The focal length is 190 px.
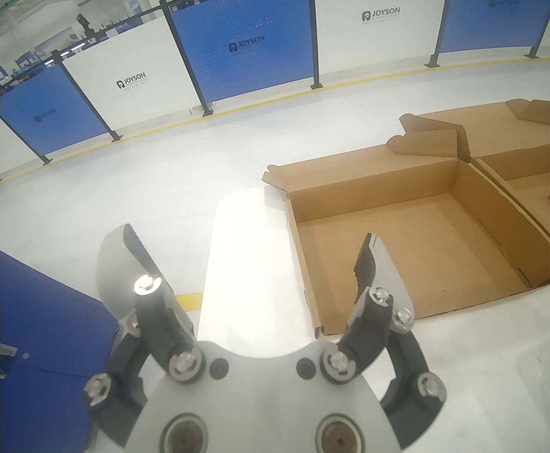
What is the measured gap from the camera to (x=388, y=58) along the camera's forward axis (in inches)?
90.80

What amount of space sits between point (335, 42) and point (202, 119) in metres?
1.778

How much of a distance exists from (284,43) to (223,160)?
4.645 ft

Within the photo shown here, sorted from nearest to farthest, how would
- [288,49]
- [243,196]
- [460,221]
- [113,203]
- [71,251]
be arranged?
[460,221]
[243,196]
[71,251]
[113,203]
[288,49]

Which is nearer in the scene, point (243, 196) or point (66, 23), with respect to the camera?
point (243, 196)

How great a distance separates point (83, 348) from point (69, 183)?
94.28 inches

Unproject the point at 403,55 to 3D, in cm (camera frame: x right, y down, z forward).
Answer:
(166.7, -203.8, 229.7)

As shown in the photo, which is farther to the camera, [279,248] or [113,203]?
[113,203]

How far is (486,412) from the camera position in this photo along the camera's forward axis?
0.199 meters

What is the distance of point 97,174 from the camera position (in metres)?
2.216

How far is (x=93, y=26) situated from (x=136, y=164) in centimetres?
159.4

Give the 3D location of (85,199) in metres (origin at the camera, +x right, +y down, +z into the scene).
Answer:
(-1.788, -0.257, 1.913)

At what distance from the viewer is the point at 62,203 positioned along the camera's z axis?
6.410ft

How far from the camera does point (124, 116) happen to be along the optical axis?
2.602m

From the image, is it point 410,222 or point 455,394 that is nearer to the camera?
point 455,394

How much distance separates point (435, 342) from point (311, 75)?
274.5cm

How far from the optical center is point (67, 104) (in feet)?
8.129

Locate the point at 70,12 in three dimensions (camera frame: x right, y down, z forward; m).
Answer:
(-2.121, -2.325, 2.089)

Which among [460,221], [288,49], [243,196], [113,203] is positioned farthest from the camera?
[288,49]

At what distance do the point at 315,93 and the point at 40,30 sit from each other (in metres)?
3.203

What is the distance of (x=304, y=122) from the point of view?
1.933 meters

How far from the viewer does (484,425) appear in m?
0.194

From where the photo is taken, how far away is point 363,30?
2.086 meters
